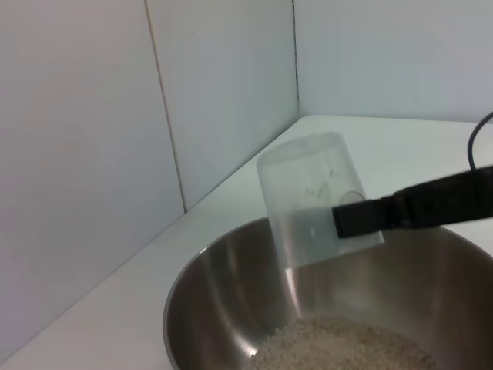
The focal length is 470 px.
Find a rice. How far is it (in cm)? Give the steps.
Position in the image: (339, 347)
Endpoints: (263, 344), (414, 344)
Apparent size = 414 − 263 = 151 px
Physical size ≈ 11.5 cm
Distance = focal length × physical size / apparent size = 470 × 11.5 / 151 = 35.8 cm
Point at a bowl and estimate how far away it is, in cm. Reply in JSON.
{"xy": [224, 301], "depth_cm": 37.3}
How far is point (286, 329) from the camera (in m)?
0.391
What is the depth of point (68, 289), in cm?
45.3
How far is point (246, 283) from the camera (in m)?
0.389
